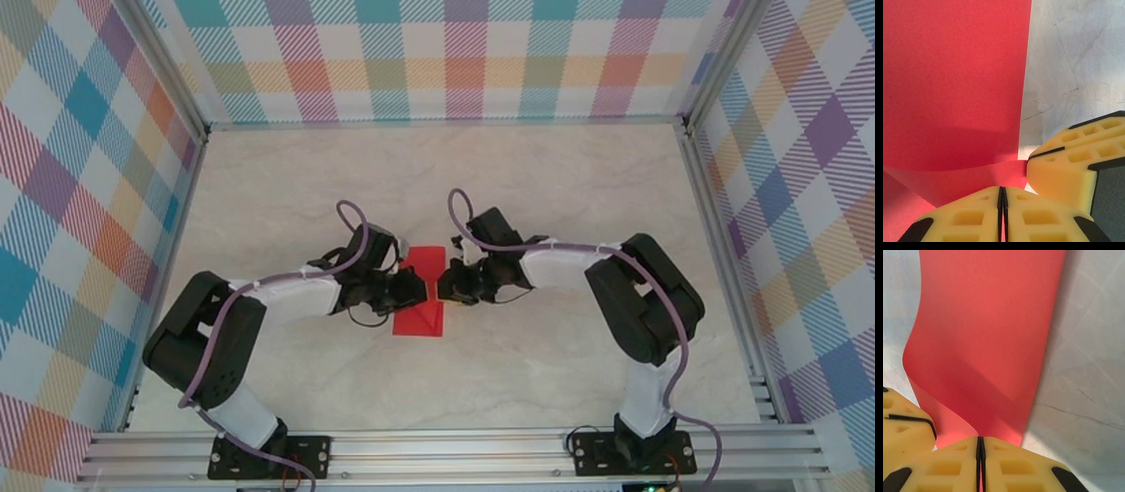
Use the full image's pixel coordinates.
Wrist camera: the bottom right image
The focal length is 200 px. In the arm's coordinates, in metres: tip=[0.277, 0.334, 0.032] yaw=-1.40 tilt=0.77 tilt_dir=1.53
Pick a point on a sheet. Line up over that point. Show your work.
Sheet: at (989, 325)
Going straight down, the gripper lands at: (1007, 427)
Gap right in the picture ≈ -0.010 m
Gap up in the picture ≈ 0.053 m
Picture right, in the arm's axes = (cos(yaw), sin(yaw)) = (cos(-1.40), sin(-1.40)) = (0.170, -0.985)
Picture up, in the arm's axes = (-sin(yaw), cos(yaw)) = (0.985, 0.170)
Move = gap right × picture right + gap up × picture up = -0.010 × (0.170, -0.985) + 0.053 × (0.985, 0.170) = (0.051, 0.019) m
Goal = tip + move = (0.277, 0.334) + (0.051, 0.019) = (0.328, 0.353) m
Length of the move = √(0.051² + 0.019²) = 0.054 m
Lined up already (within 0.02 m)? 0.054 ≥ 0.02, so no
